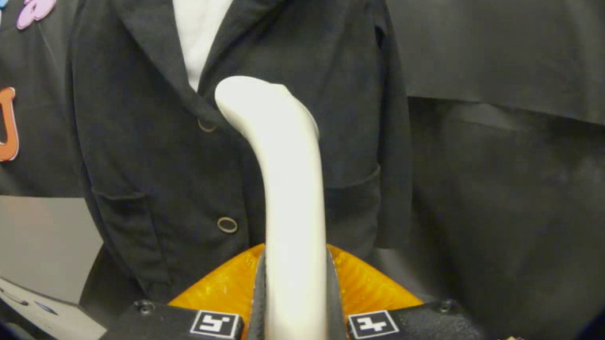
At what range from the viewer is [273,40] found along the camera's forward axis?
0.217m

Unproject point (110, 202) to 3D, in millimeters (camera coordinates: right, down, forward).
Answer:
(-212, 48, 222)

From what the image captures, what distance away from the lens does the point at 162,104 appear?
202mm

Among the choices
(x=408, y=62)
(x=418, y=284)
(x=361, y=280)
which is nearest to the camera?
(x=361, y=280)

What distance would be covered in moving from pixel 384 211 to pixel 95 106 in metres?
0.373

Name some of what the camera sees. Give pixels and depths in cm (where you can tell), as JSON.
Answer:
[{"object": "black jacket", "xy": [159, 118], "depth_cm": 20.6}, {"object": "grey worktop", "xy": [24, 241]}, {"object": "garment steamer", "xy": [285, 189], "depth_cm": 12.7}, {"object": "white shirt", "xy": [203, 7], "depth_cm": 19.1}]

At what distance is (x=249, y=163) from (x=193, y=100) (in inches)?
3.41

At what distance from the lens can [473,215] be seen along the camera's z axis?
442 mm

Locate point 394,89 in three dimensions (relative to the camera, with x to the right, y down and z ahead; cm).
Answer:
(11.4, -11.2, 28.5)

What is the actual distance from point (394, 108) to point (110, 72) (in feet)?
1.065

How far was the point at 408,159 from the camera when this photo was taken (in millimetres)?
310

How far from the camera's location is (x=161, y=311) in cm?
6.4

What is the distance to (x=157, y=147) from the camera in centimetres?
21.6

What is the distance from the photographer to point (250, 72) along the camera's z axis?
22.1cm

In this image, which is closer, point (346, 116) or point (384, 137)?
point (346, 116)

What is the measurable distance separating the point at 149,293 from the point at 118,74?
0.320 meters

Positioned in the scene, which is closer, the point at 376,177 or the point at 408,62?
the point at 376,177

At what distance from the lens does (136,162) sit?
0.707ft
